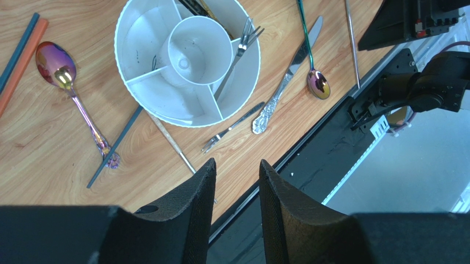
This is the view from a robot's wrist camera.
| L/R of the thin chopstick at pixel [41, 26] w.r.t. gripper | left |
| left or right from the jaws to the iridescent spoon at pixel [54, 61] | left |
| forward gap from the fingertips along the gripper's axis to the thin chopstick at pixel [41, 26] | 7.0 in |
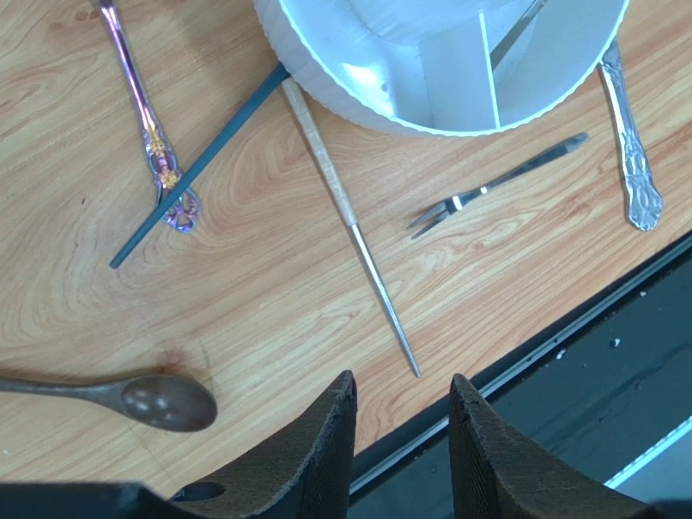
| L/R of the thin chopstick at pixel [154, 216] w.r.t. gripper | left |
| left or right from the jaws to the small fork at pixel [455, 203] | right |
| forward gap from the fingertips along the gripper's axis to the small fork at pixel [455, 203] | 6.7 in |
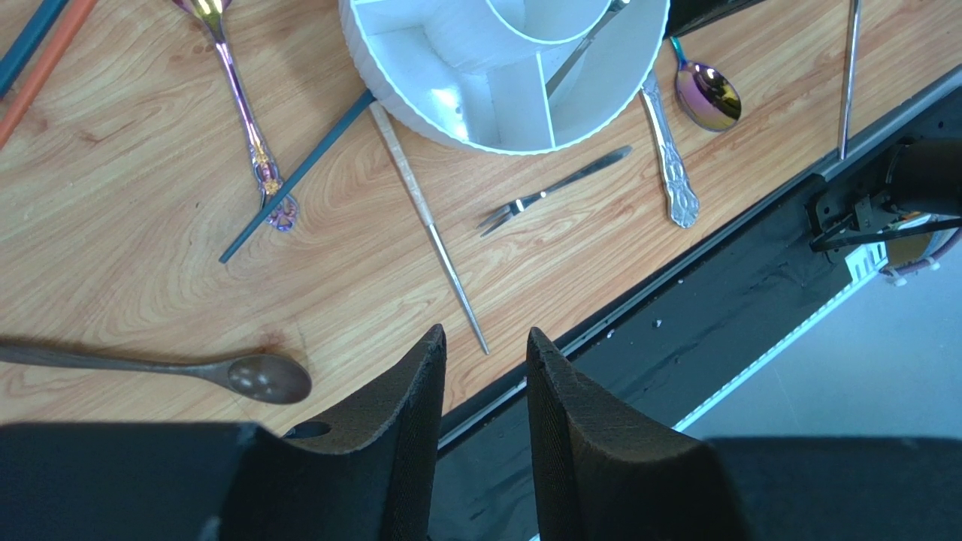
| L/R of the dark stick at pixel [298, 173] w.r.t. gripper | left |
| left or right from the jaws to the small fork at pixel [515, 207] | right |
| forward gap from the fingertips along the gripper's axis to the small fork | 6.4 in |
